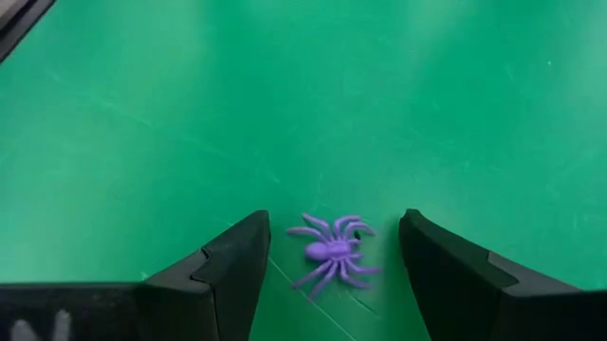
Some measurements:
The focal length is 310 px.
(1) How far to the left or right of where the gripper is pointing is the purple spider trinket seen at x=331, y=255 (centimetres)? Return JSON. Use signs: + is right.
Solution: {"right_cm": -0.2}
